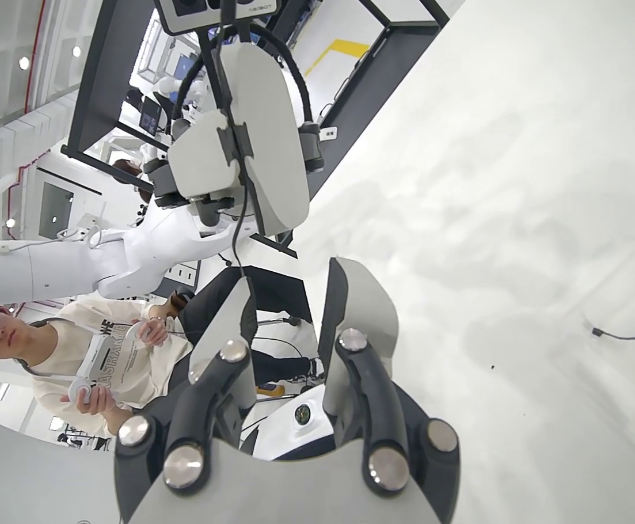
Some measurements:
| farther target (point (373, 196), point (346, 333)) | point (373, 196) |
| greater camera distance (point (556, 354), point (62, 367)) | point (62, 367) |
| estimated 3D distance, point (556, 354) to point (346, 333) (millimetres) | 164 |
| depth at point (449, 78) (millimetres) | 310 |
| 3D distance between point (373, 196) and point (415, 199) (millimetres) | 69 |
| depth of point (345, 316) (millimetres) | 90 |
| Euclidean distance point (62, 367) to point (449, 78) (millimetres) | 1118 |
